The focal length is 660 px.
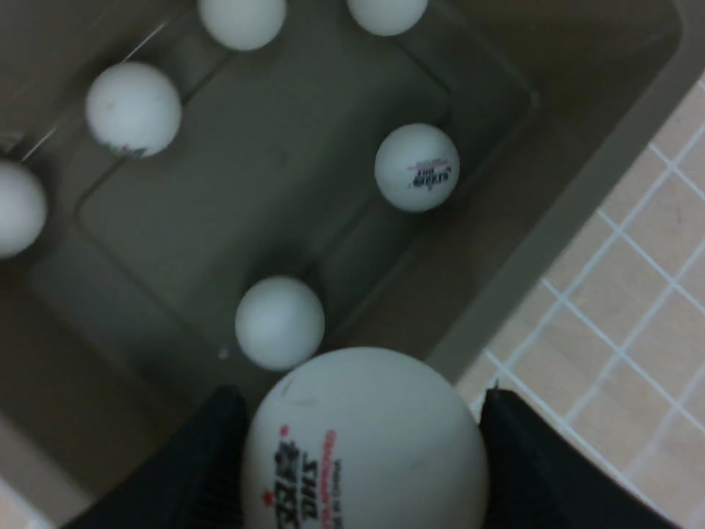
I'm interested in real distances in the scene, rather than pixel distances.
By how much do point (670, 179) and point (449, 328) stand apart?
0.193m

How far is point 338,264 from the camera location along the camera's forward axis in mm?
320

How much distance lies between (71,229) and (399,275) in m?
0.154

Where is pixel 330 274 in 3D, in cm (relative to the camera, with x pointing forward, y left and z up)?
(31.8, 1.0, -0.5)

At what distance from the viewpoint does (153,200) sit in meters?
0.312

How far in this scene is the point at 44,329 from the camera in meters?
0.282

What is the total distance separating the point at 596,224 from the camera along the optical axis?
1.135 ft

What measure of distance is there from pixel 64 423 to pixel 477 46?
263 mm

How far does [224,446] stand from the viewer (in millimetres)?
98

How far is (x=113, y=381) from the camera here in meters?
0.293

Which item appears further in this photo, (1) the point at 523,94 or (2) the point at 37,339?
(1) the point at 523,94

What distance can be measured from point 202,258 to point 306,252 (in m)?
0.049

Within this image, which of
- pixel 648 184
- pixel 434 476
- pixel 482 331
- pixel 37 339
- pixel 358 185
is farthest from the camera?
pixel 648 184

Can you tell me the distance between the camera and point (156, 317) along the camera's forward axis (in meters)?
0.304

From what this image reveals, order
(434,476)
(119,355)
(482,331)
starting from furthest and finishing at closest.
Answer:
(119,355)
(482,331)
(434,476)

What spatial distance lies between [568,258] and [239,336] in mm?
172

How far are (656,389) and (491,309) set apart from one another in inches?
5.92

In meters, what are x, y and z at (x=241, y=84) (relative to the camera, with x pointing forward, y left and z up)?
(0.327, 0.055, 0.089)

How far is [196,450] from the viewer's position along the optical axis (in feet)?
0.300

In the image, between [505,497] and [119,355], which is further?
[119,355]

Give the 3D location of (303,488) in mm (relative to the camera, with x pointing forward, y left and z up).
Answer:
(97, 7, -33)

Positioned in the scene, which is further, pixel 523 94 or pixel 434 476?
pixel 523 94

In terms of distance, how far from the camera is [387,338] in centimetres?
28.9
